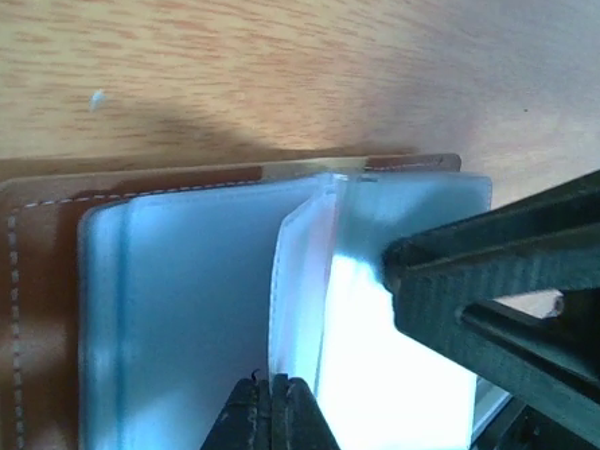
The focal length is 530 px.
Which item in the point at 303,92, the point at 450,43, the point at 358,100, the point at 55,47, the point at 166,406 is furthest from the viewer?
the point at 450,43

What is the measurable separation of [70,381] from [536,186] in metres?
0.29

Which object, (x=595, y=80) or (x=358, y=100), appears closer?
(x=358, y=100)

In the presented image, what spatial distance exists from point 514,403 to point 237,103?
0.34m

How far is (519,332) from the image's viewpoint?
0.15 meters

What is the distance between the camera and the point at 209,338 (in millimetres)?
110

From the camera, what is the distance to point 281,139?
127 millimetres

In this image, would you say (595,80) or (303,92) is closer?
(303,92)

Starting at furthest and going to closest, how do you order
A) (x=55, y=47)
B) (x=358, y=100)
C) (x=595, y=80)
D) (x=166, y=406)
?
1. (x=595, y=80)
2. (x=358, y=100)
3. (x=166, y=406)
4. (x=55, y=47)

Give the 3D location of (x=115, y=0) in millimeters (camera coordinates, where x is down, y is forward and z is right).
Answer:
(-37, 85, -31)

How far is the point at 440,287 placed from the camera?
0.413ft

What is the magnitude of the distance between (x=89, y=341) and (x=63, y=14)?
55 millimetres

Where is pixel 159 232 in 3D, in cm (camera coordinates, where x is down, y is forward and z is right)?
(0.1, 9.6, -2.6)

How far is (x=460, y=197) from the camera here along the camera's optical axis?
0.539 feet

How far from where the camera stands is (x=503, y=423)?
13.79 inches

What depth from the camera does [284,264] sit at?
0.12m

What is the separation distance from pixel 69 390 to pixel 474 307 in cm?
9.8

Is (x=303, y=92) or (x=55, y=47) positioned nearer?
(x=55, y=47)

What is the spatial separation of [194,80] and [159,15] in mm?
14

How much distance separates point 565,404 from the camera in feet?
0.41

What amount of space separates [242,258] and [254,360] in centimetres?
2.5

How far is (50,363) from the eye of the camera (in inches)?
3.48

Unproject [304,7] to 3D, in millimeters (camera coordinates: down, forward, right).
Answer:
(-51, 122, 1)
